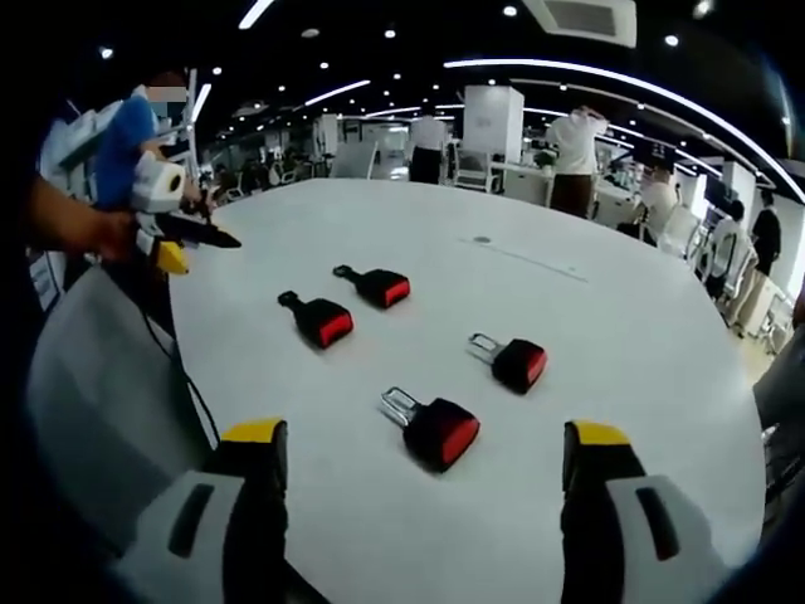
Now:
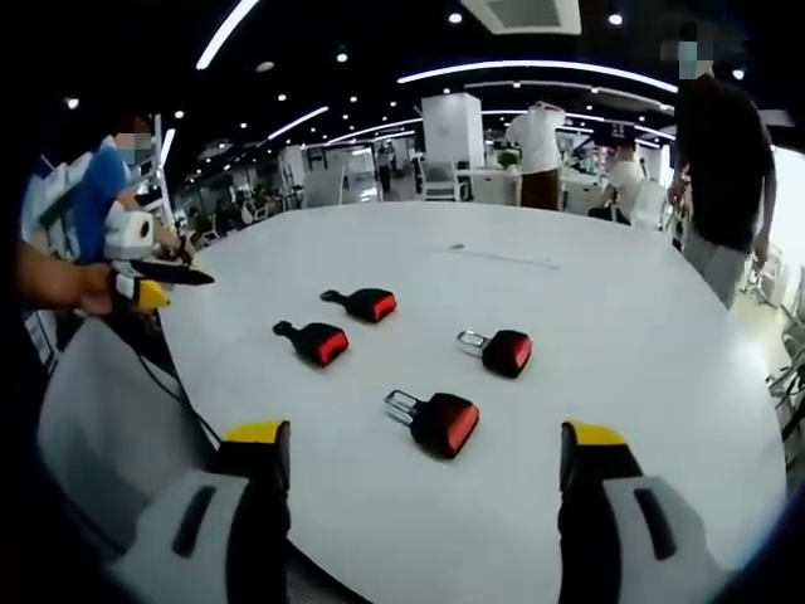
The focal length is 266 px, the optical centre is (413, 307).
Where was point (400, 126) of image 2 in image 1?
[440, 110]
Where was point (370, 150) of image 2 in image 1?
[407, 129]
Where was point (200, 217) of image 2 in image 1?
[226, 173]
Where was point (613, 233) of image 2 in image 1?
[638, 252]
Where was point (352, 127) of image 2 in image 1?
[392, 104]
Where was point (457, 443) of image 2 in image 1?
[451, 457]
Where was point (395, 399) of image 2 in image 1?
[393, 397]
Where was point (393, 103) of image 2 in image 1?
[435, 86]
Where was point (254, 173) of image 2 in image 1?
[287, 136]
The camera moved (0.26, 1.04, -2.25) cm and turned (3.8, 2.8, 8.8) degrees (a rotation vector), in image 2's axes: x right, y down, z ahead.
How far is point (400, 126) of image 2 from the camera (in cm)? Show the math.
Same point in image 1: (440, 110)
Lens distortion: too large to triangulate
Estimated depth ≈ 526.7 cm
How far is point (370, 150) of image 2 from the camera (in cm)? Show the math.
Same point in image 1: (407, 129)
Lens distortion: too large to triangulate
Estimated depth ≈ 562.2 cm
